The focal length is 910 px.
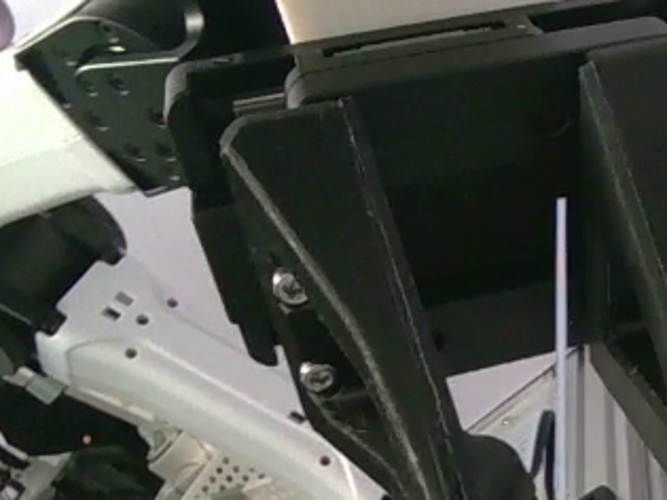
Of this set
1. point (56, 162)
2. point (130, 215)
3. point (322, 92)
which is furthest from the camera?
point (130, 215)

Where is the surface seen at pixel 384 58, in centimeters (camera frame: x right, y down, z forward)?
(1.0, -3.3, 16.5)

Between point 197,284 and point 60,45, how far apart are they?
51.6 centimetres

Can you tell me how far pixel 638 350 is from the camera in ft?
0.475

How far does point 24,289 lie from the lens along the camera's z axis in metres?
0.486

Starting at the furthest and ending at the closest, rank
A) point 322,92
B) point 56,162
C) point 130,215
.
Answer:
point 130,215
point 56,162
point 322,92

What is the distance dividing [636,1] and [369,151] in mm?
65

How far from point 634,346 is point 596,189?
0.027 metres

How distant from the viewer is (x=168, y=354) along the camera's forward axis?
0.488m

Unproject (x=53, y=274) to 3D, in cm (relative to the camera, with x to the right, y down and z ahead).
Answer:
(-13.3, 1.4, 49.5)

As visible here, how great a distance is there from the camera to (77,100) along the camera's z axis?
1.024ft

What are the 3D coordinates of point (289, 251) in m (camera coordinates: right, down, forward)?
(-0.006, 0.000, 0.143)

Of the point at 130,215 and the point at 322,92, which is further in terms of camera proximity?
the point at 130,215

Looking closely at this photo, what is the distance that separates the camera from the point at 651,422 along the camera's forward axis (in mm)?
136

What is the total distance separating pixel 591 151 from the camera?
15.1 cm

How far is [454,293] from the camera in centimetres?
17.8

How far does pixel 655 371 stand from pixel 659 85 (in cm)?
4.8

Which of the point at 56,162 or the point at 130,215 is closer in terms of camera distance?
the point at 56,162

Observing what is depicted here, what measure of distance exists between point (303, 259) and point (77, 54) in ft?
0.589

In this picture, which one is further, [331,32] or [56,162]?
[56,162]

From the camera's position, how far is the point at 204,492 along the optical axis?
1.039 meters

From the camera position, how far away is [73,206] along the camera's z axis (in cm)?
51.2
